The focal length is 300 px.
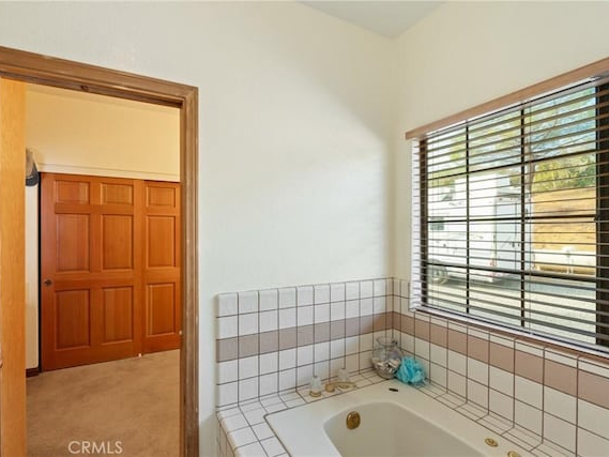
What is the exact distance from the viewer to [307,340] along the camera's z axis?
5.36 ft

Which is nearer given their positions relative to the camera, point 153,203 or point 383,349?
point 383,349

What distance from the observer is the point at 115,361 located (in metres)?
3.32

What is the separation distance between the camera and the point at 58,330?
3.09 m

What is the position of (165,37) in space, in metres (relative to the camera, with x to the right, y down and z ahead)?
(-0.62, -0.84, 1.33)

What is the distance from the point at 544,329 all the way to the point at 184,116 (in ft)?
5.93

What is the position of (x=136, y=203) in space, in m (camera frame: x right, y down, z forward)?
(-1.95, -0.29, 3.46)

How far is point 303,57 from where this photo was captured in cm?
165

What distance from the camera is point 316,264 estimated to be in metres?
1.69

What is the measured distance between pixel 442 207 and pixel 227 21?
1.48 m

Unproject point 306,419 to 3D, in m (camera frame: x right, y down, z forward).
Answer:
(0.01, 0.86, 1.37)

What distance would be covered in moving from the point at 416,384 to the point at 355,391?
0.35 meters

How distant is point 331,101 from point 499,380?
1629 millimetres

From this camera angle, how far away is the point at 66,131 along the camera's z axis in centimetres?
309

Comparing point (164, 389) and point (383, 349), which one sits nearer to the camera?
point (383, 349)

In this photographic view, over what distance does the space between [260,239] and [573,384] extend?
54.8 inches

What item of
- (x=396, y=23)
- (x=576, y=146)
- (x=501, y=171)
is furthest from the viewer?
(x=396, y=23)

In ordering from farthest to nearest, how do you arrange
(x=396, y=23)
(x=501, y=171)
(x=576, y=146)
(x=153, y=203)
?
(x=153, y=203) > (x=396, y=23) > (x=501, y=171) > (x=576, y=146)

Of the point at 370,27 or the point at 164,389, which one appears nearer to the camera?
the point at 370,27

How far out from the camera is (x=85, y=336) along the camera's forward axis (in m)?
3.20

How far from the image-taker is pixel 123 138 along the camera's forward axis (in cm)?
337

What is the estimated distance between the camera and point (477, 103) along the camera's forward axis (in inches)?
59.0

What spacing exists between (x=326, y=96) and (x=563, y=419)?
1.80 meters
